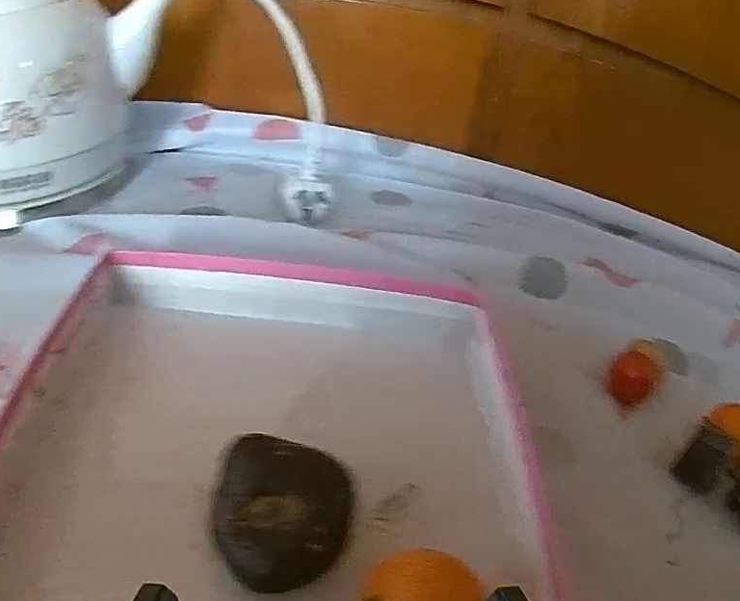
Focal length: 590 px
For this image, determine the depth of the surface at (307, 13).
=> 44.3 centimeters
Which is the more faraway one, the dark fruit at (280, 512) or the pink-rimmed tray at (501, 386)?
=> the pink-rimmed tray
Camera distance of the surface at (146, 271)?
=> 27.3 centimeters
